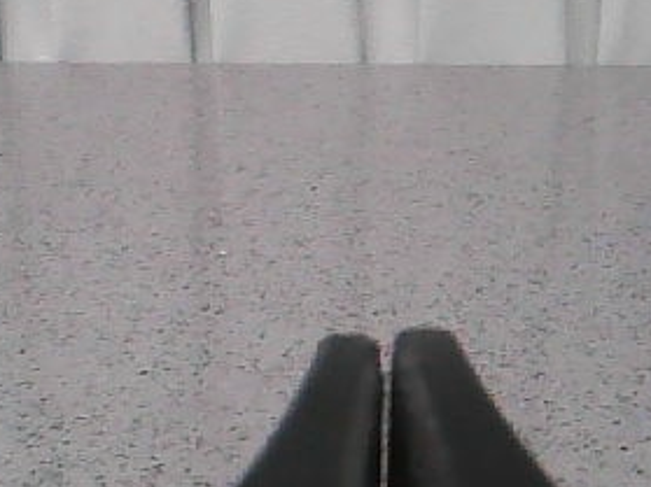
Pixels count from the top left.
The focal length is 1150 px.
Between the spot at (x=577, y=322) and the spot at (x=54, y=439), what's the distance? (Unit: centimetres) 19.1 cm.
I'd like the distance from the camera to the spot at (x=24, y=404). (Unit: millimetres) 397 mm.
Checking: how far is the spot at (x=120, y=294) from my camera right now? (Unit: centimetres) 46.8 cm.
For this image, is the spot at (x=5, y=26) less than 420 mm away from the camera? No.
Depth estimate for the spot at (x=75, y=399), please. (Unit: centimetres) 39.8 cm.
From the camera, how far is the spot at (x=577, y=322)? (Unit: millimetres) 436 mm.
